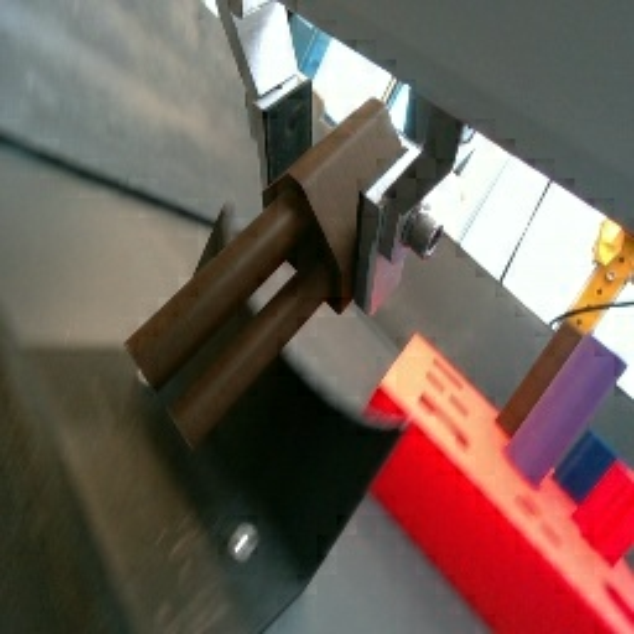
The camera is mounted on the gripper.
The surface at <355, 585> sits 0.189 m from the camera.
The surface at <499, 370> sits 0.521 m from the camera.
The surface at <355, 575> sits 0.194 m from the camera.
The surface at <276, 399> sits 0.172 m from the camera.
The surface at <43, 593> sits 0.105 m from the camera.
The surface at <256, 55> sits 0.121 m from the camera.
